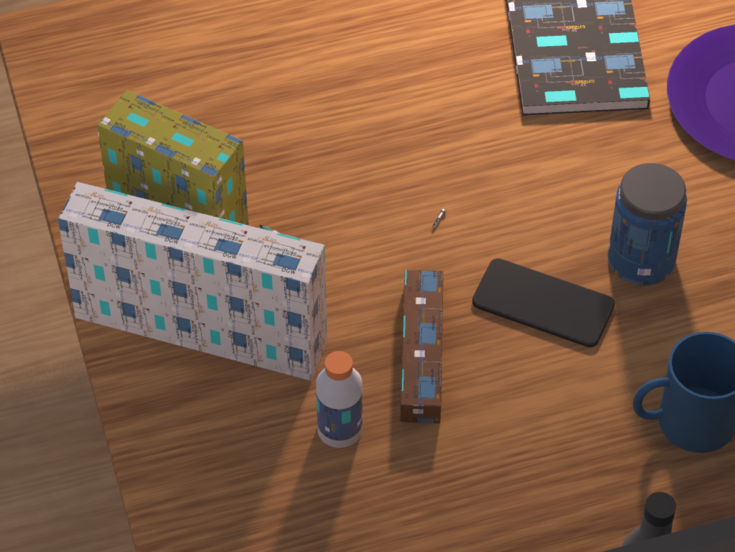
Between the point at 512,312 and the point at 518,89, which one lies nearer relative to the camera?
the point at 512,312

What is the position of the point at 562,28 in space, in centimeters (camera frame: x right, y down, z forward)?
(25.0, -31.7, 283.8)

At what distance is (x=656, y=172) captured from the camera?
2.54m

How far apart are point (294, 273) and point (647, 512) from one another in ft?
1.57

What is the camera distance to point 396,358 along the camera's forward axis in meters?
2.55

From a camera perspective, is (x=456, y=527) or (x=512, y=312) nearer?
(x=456, y=527)

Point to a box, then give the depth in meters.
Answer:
(422, 347), 2.518 meters

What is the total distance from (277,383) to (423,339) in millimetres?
175

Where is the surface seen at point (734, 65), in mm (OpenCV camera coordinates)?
(468, -268, 2820)

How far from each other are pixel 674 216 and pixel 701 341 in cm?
15.8

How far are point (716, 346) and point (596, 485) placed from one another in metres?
0.20

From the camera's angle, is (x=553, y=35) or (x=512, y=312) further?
(x=553, y=35)

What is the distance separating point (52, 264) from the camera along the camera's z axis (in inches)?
133.36

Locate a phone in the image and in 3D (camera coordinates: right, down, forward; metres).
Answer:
(543,302), at (0.206, 0.032, 2.591)

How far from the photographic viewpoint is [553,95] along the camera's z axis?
2769mm

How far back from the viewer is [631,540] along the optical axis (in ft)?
7.30

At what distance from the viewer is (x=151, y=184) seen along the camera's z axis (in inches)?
99.40

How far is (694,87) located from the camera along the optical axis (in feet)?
9.15

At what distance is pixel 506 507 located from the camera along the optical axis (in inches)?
95.88
